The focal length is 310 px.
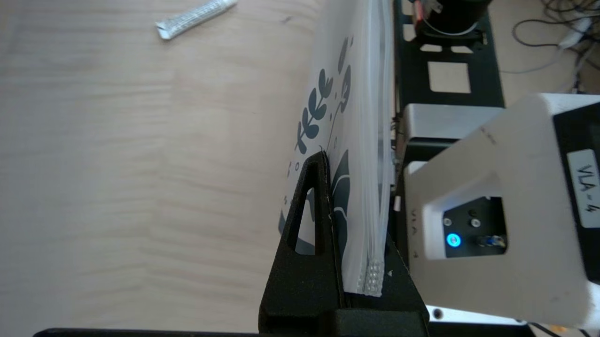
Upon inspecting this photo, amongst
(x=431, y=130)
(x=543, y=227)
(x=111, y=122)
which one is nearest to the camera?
(x=543, y=227)

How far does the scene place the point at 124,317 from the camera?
195 millimetres

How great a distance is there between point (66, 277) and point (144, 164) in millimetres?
87

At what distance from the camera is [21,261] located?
7.88 inches

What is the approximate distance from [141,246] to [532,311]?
0.822 feet

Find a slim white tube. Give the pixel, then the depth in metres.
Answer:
(197, 17), 0.263 metres

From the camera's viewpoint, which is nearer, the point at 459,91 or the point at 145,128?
the point at 145,128

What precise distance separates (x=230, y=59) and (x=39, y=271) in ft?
0.67

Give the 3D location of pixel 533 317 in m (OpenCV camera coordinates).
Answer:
(0.139, 0.088, 0.181)

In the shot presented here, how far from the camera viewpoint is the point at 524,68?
1209 millimetres

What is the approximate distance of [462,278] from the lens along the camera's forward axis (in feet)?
0.87

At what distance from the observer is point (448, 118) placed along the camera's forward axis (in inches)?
16.58

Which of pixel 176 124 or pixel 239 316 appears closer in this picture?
pixel 239 316

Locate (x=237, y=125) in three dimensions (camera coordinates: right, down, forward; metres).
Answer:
(-0.049, -0.034, 0.241)

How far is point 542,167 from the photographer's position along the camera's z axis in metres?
0.18

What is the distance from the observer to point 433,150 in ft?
1.38

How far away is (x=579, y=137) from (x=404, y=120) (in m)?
0.27

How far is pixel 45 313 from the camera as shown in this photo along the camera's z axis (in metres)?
0.19
